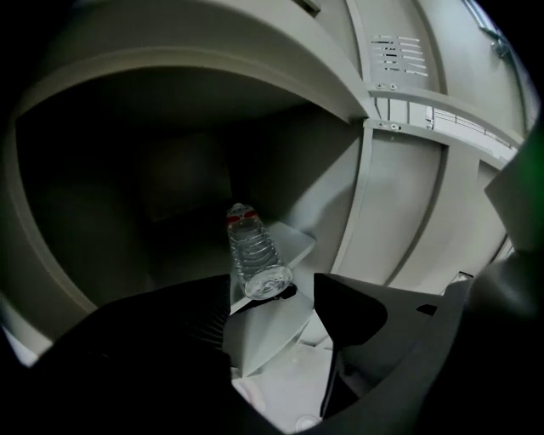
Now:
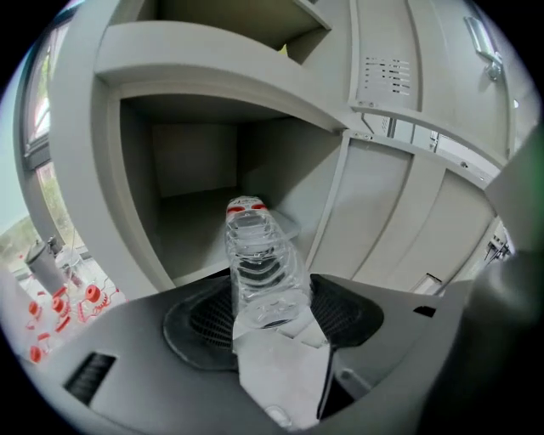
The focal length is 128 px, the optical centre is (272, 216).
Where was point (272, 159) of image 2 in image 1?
[272, 164]
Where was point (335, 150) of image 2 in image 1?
[352, 146]
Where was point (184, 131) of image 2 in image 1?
[167, 145]
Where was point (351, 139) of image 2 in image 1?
[374, 131]
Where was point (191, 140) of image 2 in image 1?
[177, 155]
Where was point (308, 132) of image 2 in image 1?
[315, 127]
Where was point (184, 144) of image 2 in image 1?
[169, 160]
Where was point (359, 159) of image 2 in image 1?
[383, 154]
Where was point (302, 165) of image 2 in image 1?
[311, 167]
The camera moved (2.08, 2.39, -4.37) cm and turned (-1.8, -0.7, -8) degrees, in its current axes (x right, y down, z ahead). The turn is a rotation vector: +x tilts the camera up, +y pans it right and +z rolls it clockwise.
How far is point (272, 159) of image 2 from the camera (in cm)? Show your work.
In image 1: (272, 164)
Lens distortion: small
With the camera's turn undone = (272, 164) rotated by (1.8, 0.7, 8) degrees = (281, 160)
Disparity in x = 281 - 272 = 9 px, too small to triangulate
Estimated depth ≈ 31.2 cm
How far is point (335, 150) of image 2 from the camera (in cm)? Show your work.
In image 1: (352, 146)
Lens distortion: too large to triangulate
Estimated depth ≈ 18.7 cm
